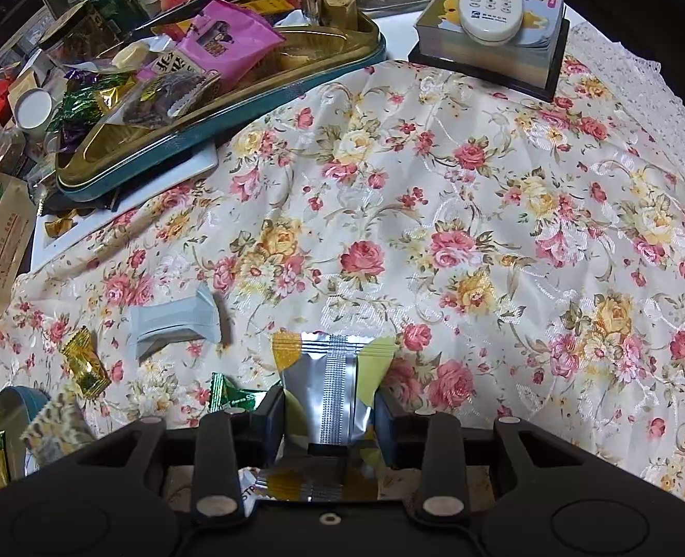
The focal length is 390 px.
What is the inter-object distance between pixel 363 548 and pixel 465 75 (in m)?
0.33

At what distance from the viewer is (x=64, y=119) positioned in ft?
0.82

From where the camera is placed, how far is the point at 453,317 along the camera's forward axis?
0.697 ft

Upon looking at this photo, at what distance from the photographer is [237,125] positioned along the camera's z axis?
0.924 feet

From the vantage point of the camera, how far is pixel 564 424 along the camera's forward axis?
174 mm

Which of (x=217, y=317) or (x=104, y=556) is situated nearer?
(x=104, y=556)

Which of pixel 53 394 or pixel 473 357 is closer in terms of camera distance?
pixel 473 357

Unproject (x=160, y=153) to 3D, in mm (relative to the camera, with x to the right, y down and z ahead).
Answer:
(-138, -98, 263)

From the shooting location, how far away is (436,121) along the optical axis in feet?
0.84

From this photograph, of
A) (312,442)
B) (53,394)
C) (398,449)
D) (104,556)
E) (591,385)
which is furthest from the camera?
(53,394)

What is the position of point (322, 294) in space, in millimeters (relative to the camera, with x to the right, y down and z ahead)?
(-12, 10, 232)

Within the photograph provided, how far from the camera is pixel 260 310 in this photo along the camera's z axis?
0.792 feet

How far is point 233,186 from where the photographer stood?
0.897ft

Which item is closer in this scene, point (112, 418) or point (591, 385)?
point (591, 385)

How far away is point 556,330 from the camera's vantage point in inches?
7.75

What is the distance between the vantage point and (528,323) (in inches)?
8.00

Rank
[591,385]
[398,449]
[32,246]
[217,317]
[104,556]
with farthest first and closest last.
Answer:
1. [32,246]
2. [217,317]
3. [591,385]
4. [398,449]
5. [104,556]

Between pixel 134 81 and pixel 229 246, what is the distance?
0.19 meters

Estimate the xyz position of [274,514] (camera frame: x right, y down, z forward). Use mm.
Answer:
(-11, 38, 54)

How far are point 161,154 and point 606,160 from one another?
1.092 feet

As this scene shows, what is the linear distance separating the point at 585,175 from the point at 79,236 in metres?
0.41

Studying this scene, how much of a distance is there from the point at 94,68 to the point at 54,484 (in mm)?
345

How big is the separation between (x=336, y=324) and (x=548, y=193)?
16.4cm
